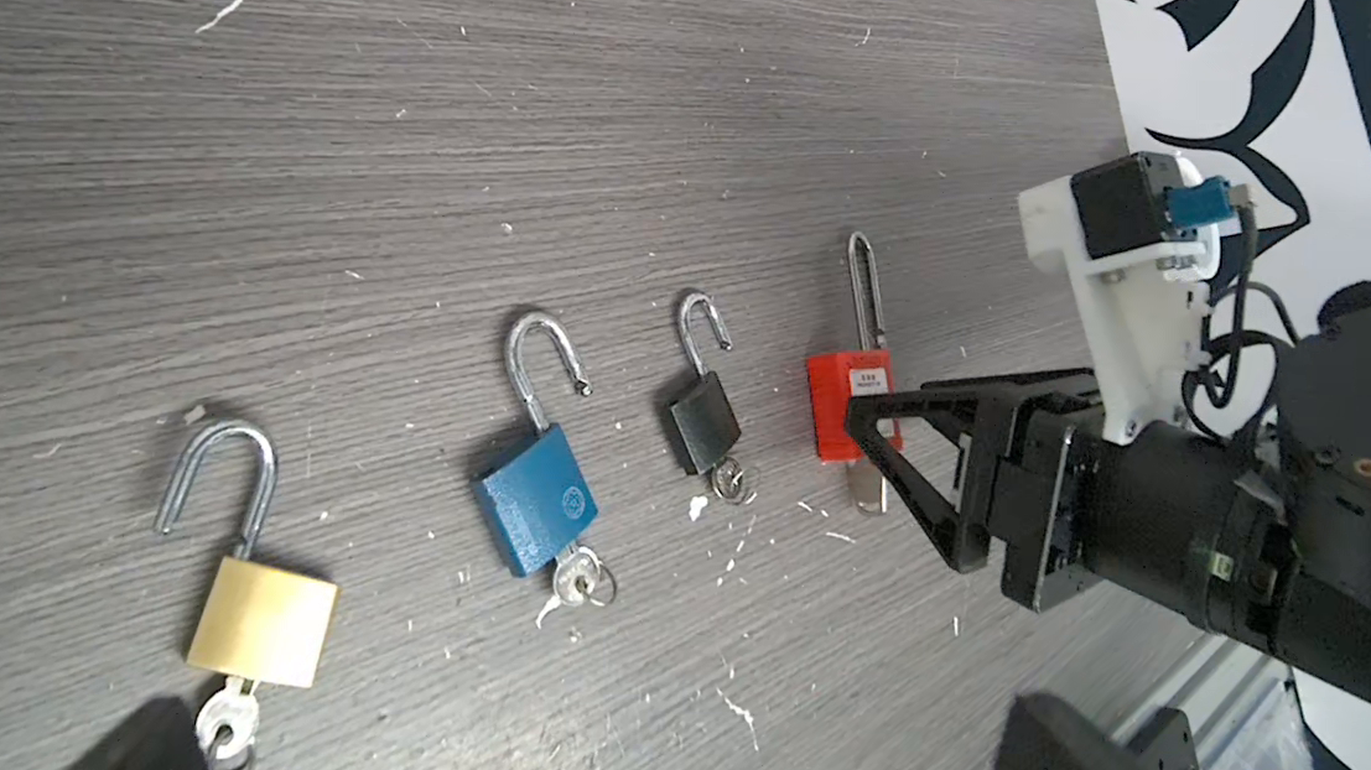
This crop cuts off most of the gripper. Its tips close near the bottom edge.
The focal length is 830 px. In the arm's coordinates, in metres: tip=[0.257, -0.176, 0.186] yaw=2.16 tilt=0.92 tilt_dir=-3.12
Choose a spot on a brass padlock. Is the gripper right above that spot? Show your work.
Brass padlock: pixel (261, 630)
Spot straight below the gripper: (230, 621)
Offset right in the picture ~ 0.008 m
Offset up in the picture ~ -0.003 m
Picture right, in the arm's axes = (cos(yaw), sin(yaw)) = (cos(2.16), sin(2.16)) = (-0.556, 0.831)
Picture up, in the arm's axes = (-sin(yaw), cos(yaw)) = (-0.831, -0.556)
Move = offset right * picture right + offset up * picture up = 0.008 * (-0.556, 0.831) + (-0.003) * (-0.831, -0.556) = (-0.002, 0.008) m
Target = tip + move = (0.257, -0.176) + (-0.002, 0.008) = (0.255, -0.168) m
Distance to move = sqrt((-0.002)**2 + 0.008**2) = 0.008 m
Lined up (within 0.02 m)? 0.008 < 0.02, so yes
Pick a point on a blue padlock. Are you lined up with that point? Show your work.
Blue padlock: pixel (534, 490)
Spot straight below the gripper: (230, 621)
Offset right in the picture ~ 0.092 m
Offset up in the picture ~ 0.033 m
Picture right, in the arm's axes = (cos(yaw), sin(yaw)) = (cos(2.16), sin(2.16)) = (-0.556, 0.831)
Picture up, in the arm's axes = (-sin(yaw), cos(yaw)) = (-0.831, -0.556)
Move = offset right * picture right + offset up * picture up = 0.092 * (-0.556, 0.831) + 0.033 * (-0.831, -0.556) = (-0.079, 0.058) m
Target = tip + move = (0.257, -0.176) + (-0.079, 0.058) = (0.178, -0.118) m
Distance to move = sqrt((-0.079)**2 + 0.058**2) = 0.098 m
Lined up (within 0.02 m)? 0.098 >= 0.02, so no
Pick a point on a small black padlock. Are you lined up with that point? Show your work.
Small black padlock: pixel (707, 428)
Spot straight below the gripper: (230, 621)
Offset right in the picture ~ 0.174 m
Offset up in the picture ~ 0.057 m
Picture right, in the arm's axes = (cos(yaw), sin(yaw)) = (cos(2.16), sin(2.16)) = (-0.556, 0.831)
Picture up, in the arm's axes = (-sin(yaw), cos(yaw)) = (-0.831, -0.556)
Move = offset right * picture right + offset up * picture up = 0.174 * (-0.556, 0.831) + 0.057 * (-0.831, -0.556) = (-0.144, 0.113) m
Target = tip + move = (0.257, -0.176) + (-0.144, 0.113) = (0.113, -0.063) m
Distance to move = sqrt((-0.144)**2 + 0.113**2) = 0.183 m
Lined up (within 0.02 m)? 0.183 >= 0.02, so no
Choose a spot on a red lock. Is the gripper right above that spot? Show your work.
Red lock: pixel (856, 373)
Spot straight below the gripper: (230, 621)
Offset right in the picture ~ 0.261 m
Offset up in the picture ~ 0.085 m
Picture right, in the arm's axes = (cos(yaw), sin(yaw)) = (cos(2.16), sin(2.16)) = (-0.556, 0.831)
Picture up, in the arm's axes = (-sin(yaw), cos(yaw)) = (-0.831, -0.556)
Move = offset right * picture right + offset up * picture up = 0.261 * (-0.556, 0.831) + 0.085 * (-0.831, -0.556) = (-0.216, 0.170) m
Target = tip + move = (0.257, -0.176) + (-0.216, 0.170) = (0.041, -0.006) m
Distance to move = sqrt((-0.216)**2 + 0.170**2) = 0.275 m
Lined up (within 0.02 m)? 0.275 >= 0.02, so no
